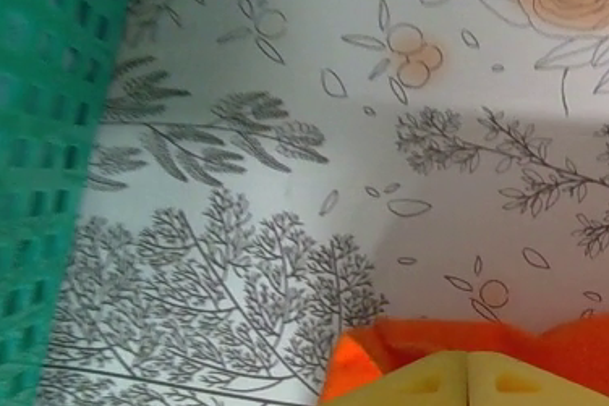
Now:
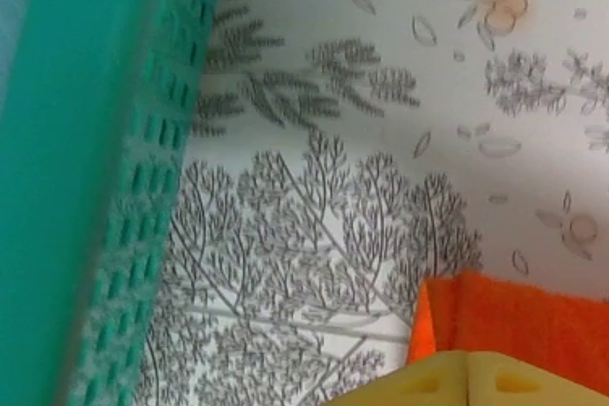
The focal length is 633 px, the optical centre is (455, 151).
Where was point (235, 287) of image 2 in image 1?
[133, 348]
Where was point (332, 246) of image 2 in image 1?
[234, 307]
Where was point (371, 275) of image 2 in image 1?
[274, 338]
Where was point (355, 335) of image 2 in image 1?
[256, 400]
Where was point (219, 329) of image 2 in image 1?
[115, 391]
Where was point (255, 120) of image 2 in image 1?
[157, 174]
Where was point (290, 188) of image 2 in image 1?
[192, 246]
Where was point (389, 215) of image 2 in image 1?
[293, 276]
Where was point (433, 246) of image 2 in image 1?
[338, 309]
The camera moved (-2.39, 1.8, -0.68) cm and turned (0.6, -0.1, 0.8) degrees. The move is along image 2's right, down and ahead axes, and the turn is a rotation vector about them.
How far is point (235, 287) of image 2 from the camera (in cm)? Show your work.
In image 1: (133, 348)
Lens distortion: small
With the camera's turn undone = (133, 348) rotated by (-0.6, 0.1, -0.8) degrees = (136, 360)
Shift in x = 136 − 235 = -99 px
Pixels from centre = 136 − 455 = -319 px
Depth = (focal length × move right − pixels from centre × move ahead) ÷ shift = (633 × (-2.39) − (-319) × (-0.68)) ÷ (-99) = (-1512.87 − 216.92) ÷ (-99) = -1729.79 ÷ (-99) = 17.5 cm
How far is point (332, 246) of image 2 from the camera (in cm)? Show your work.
In image 1: (234, 307)
Lens distortion: small
With the camera's turn undone = (234, 307) rotated by (-0.6, 0.1, -0.8) degrees = (237, 317)
Shift in x = 237 − 332 = -95 px
Pixels from centre = 237 − 455 = -218 px
Depth = (focal length × move right − pixels from centre × move ahead) ÷ shift = (633 × (-2.39) − (-218) × (-0.68)) ÷ (-95) = (-1512.87 − 148.24) ÷ (-95) = -1661.11 ÷ (-95) = 17.5 cm
